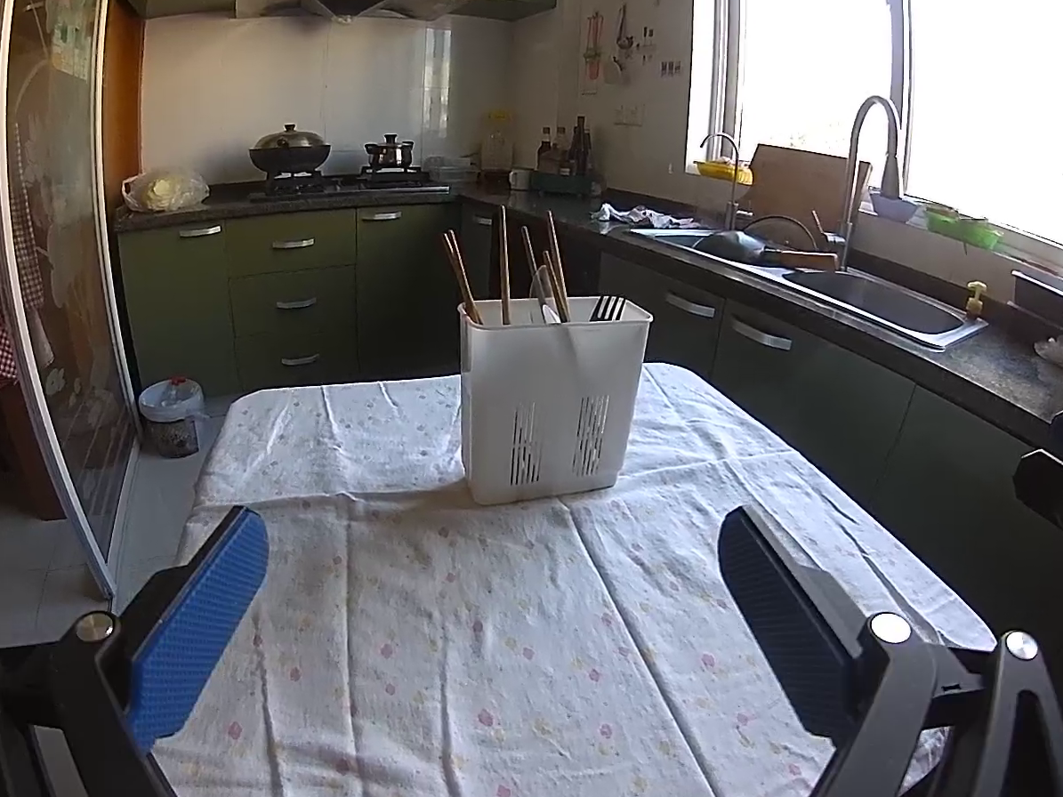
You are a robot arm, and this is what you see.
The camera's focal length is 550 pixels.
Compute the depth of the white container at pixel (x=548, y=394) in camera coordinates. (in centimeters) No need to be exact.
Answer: 42 centimeters
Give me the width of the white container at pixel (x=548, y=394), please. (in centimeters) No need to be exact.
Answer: 14 centimeters
